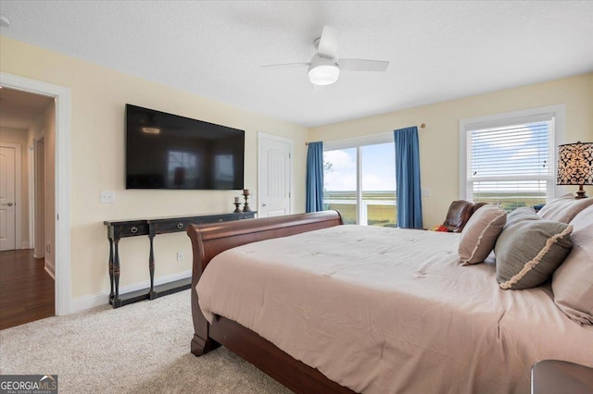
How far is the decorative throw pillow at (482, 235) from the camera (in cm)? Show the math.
Endpoints: (494, 204), (465, 265)
Real span ~ 37.2 cm
Span in the image = sqrt((494 - 465)**2 + (265 - 204)**2) = 68 px
Focal length ~ 270 px
Depth = focal length * real span / span in the image = 270 * 37.2 / 68 = 147.7 cm
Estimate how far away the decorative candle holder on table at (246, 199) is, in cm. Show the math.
Endpoints: (246, 188), (246, 211)
Real span ~ 35.5 cm
Span in the image = 211 - 188 = 23 px
Depth = focal length * real span / span in the image = 270 * 35.5 / 23 = 416.7 cm
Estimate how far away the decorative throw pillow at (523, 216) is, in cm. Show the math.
Endpoints: (504, 227), (539, 217)
Real span ~ 21.6 cm
Span in the image = sqrt((539 - 504)**2 + (227 - 217)**2) = 36 px
Depth = focal length * real span / span in the image = 270 * 21.6 / 36 = 162.0 cm
